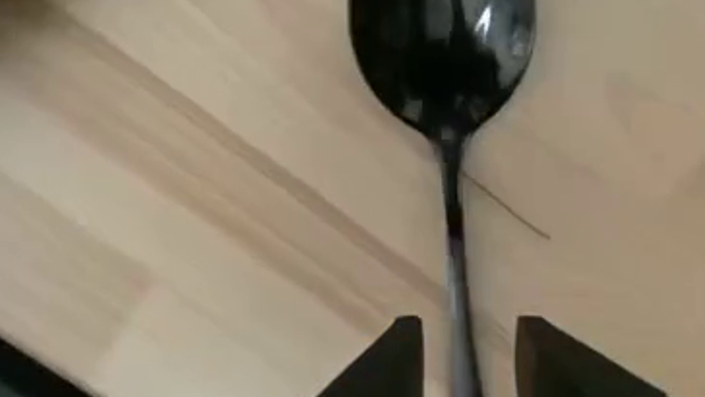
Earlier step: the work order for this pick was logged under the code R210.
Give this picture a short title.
Spoon between gripper fingers
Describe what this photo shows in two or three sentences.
A shiny black spoon lies on a light wooden surface, with its handle running down between two dark gripper fingers at the bottom edge. A thin dark line shows on the wood to the right of the handle. The wood grain runs diagonally, and there is a dark area in the bottom left corner.
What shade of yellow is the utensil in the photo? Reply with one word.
Black
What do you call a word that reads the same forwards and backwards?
A palindrome
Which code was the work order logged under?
R210
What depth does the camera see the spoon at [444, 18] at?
Somewhere near 12.8cm.
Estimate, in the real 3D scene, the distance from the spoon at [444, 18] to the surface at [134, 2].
Estimated: 7.1cm.
